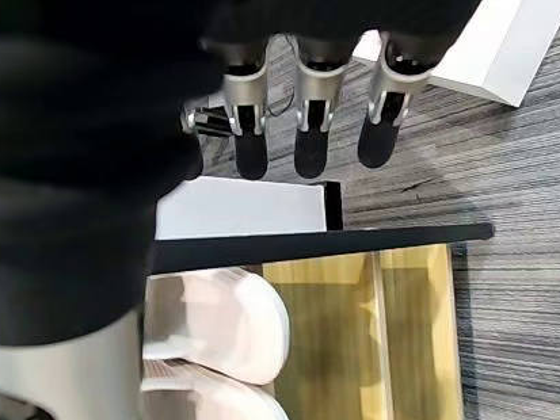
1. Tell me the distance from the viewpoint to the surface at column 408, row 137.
about 77 cm
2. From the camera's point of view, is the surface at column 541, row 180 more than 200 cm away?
no
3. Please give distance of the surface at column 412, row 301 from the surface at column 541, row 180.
about 24 cm
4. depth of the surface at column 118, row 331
about 6 cm
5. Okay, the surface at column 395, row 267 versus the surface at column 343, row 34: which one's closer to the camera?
the surface at column 343, row 34
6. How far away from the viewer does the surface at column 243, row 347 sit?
about 34 cm
